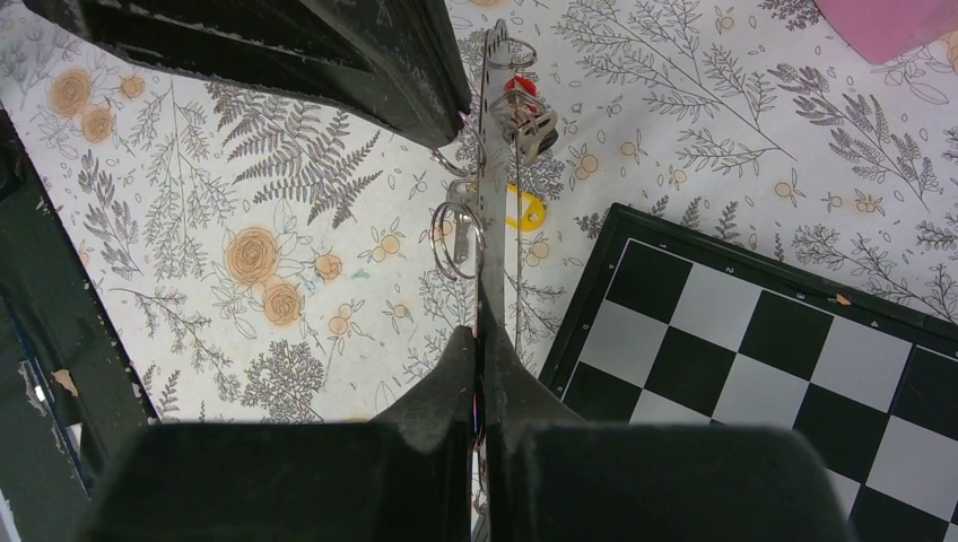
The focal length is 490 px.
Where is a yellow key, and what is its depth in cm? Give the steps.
Position in the image: (533, 209)
Endpoints: (525, 192), (525, 232)
Span in the image = 232 − 192 = 40 px
Actual span ≈ 2.4 cm
Depth = focal length × actual span / span in the image = 490 × 2.4 / 40 = 29.4 cm
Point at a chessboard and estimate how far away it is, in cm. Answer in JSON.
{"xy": [713, 338], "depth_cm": 24.9}
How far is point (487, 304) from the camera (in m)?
0.141
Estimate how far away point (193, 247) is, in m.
0.337
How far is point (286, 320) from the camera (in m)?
0.317
